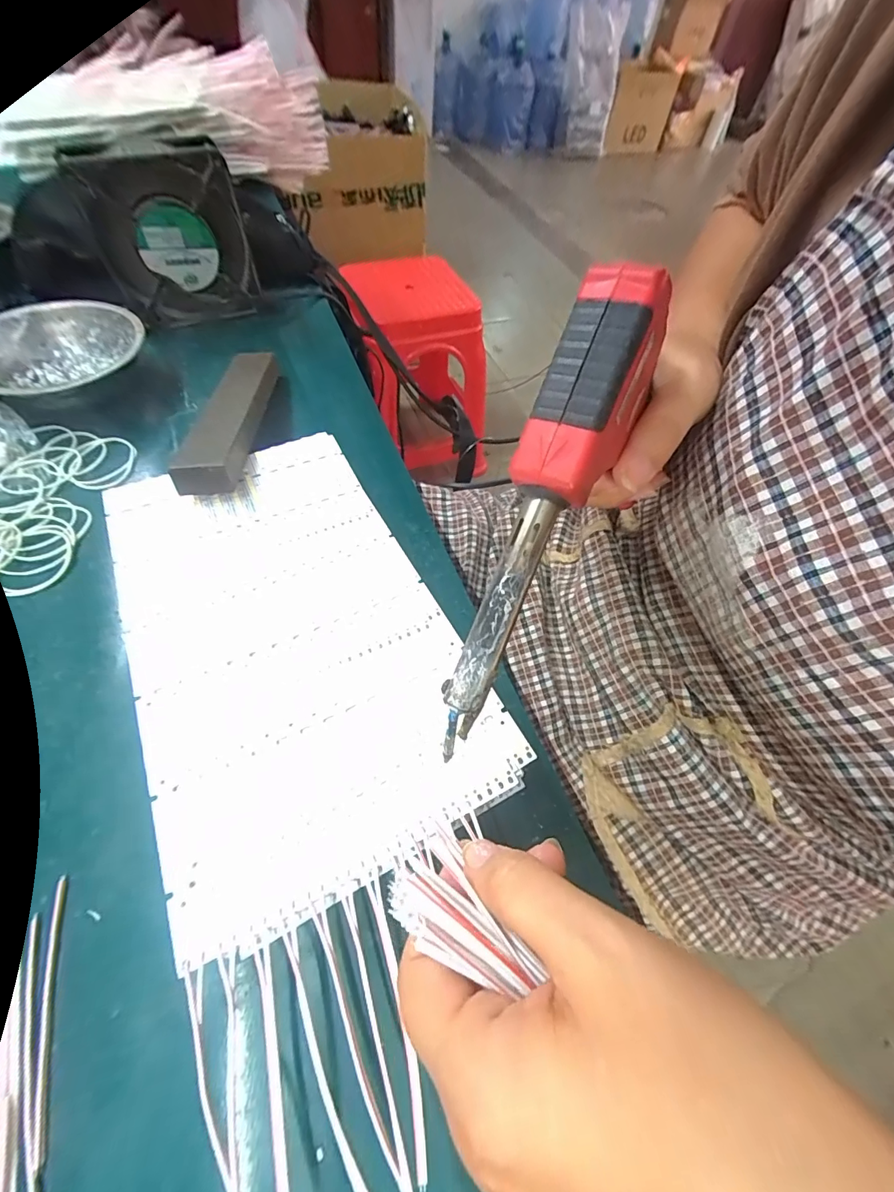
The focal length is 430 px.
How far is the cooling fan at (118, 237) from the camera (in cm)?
37.7
